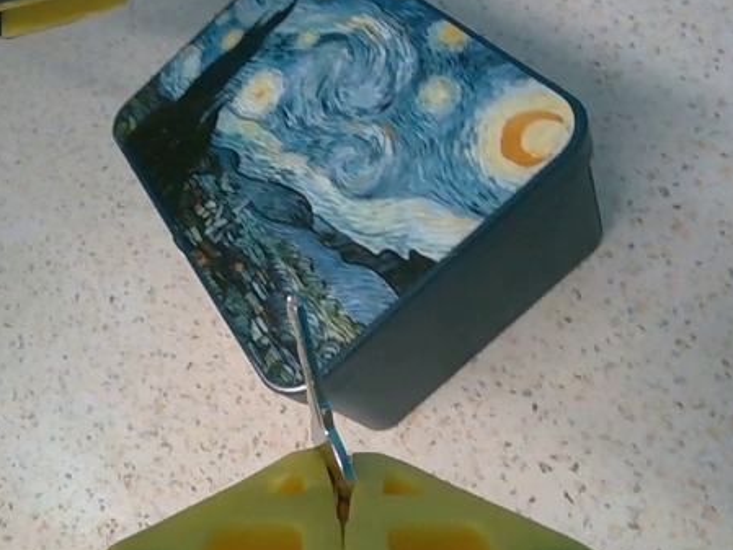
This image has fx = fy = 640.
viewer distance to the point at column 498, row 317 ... 238 millimeters
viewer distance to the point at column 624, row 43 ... 280 millimeters
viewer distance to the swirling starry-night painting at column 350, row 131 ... 223 millimeters
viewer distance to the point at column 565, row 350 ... 241 millimeters
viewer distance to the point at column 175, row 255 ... 338 millimeters
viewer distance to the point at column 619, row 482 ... 217 millimeters
